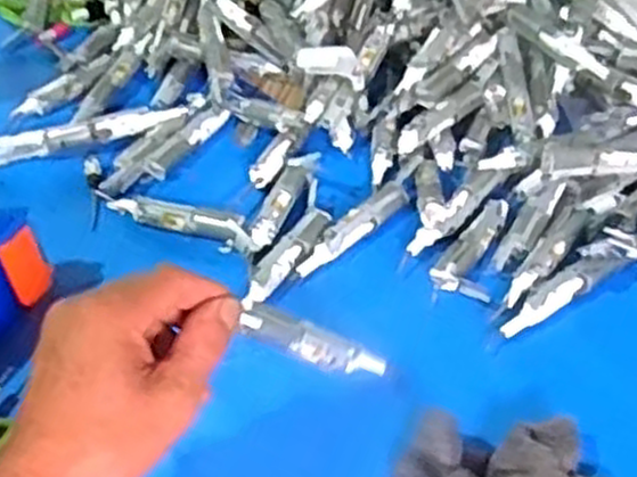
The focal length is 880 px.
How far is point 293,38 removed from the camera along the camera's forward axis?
0.723 m

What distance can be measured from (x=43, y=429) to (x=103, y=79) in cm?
43.7

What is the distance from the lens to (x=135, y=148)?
68.4 centimetres

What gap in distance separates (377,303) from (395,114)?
0.174m

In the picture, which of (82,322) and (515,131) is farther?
(515,131)

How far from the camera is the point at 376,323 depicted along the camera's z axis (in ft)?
1.875

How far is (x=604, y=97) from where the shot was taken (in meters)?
0.697

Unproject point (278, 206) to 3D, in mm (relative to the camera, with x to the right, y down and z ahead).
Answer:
(-28, -22, 633)

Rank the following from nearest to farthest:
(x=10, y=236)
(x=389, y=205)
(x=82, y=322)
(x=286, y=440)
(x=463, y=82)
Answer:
(x=82, y=322) → (x=286, y=440) → (x=10, y=236) → (x=389, y=205) → (x=463, y=82)

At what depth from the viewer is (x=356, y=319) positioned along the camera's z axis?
57.6 cm

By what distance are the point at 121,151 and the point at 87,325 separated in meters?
0.322

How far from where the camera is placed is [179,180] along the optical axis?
0.674 m

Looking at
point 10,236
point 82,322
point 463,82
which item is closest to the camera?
point 82,322

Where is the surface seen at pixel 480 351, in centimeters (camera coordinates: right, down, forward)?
(10.1, 7.1, 54.8)

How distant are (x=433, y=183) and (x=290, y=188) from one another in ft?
0.348

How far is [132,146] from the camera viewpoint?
27.05 inches

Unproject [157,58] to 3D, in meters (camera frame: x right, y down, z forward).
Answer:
(-0.137, -0.153, 0.767)

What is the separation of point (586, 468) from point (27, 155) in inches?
18.65

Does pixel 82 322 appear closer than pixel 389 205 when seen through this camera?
Yes

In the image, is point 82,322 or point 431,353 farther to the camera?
point 431,353

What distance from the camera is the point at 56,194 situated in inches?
27.64

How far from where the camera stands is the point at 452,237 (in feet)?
1.991

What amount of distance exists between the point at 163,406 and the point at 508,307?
257 mm
